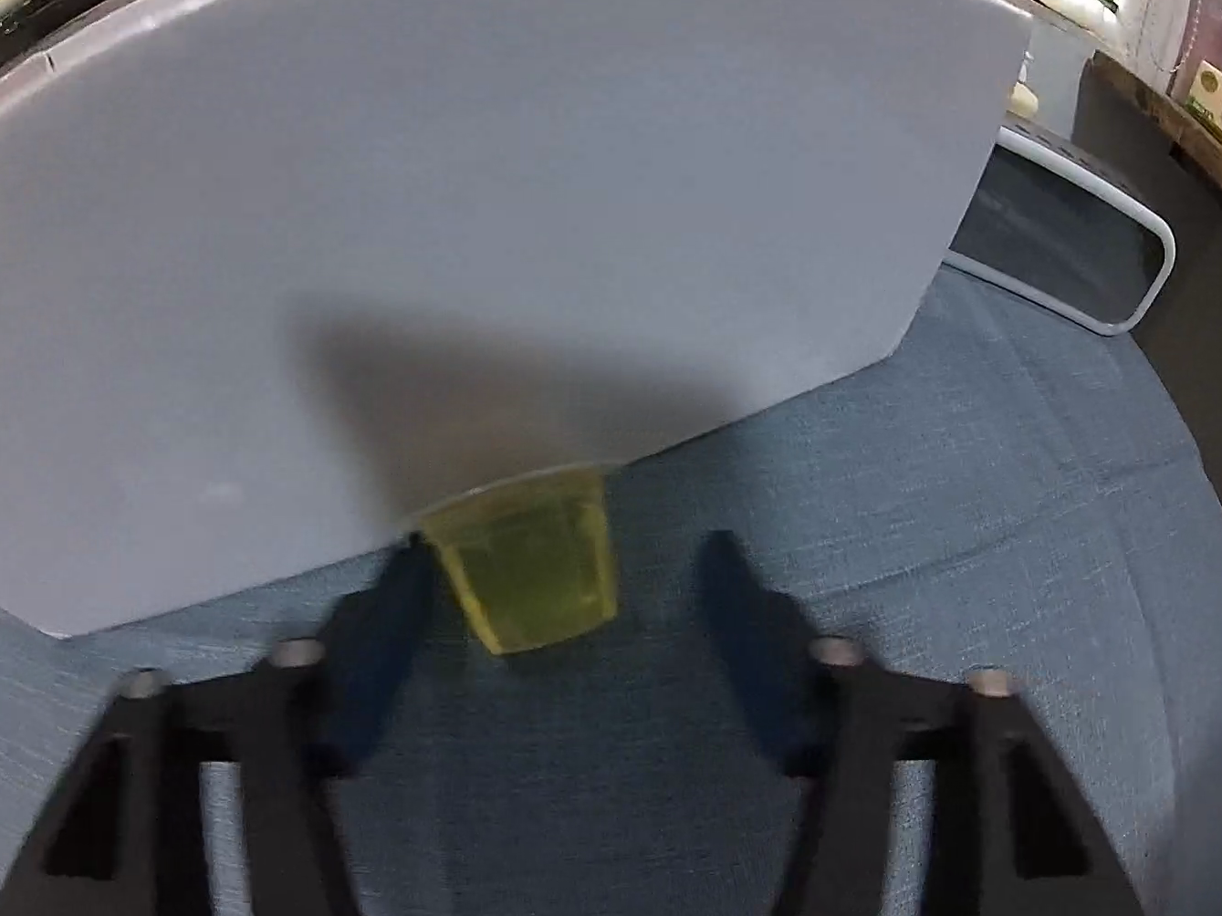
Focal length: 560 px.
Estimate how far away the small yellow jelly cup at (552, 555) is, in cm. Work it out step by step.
Real size ≈ 3.1 cm
Opposite edges: (451, 583), (609, 540)
Size in the image = √((609 − 451)² + (583 − 540)²) = 164 px
Distance = focal length × real size ÷ size in the image = 560 × 3.1 ÷ 164 = 10.6 cm
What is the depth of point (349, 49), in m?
0.044
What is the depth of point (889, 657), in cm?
10.4
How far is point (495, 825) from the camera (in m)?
0.085
